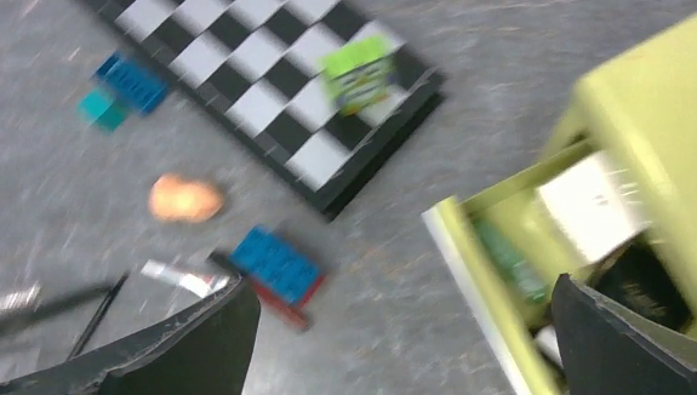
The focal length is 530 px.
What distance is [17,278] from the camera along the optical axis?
1.599ft

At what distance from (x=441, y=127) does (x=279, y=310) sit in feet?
0.70

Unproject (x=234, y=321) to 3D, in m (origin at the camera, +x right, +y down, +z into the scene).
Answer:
(-0.028, 0.031, 0.131)

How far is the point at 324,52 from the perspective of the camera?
0.47 metres

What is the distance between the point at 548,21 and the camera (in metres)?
0.49

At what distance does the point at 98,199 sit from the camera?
498mm

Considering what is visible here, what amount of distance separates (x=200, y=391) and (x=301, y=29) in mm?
411

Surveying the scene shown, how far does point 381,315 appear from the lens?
1.418ft

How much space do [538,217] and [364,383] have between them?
0.635 ft

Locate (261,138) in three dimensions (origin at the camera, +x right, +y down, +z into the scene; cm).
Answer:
(-7.1, -4.8, 45.1)

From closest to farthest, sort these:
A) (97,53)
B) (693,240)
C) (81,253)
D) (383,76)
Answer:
(693,240) < (383,76) < (81,253) < (97,53)

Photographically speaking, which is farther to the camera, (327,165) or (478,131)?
(478,131)

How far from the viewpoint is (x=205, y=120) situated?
0.51m

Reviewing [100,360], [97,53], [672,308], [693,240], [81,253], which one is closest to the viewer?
[100,360]

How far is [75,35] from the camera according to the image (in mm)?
552

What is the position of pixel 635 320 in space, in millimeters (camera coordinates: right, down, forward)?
(60, 26, 101)

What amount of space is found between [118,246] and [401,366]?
0.27 meters

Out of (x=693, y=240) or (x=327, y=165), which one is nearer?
(x=693, y=240)

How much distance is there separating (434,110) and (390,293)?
6.70 inches

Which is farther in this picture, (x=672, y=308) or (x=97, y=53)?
(x=97, y=53)

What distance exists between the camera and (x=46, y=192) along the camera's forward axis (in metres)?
0.51

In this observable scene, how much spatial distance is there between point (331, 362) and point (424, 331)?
0.08 meters

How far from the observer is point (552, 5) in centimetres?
49.2
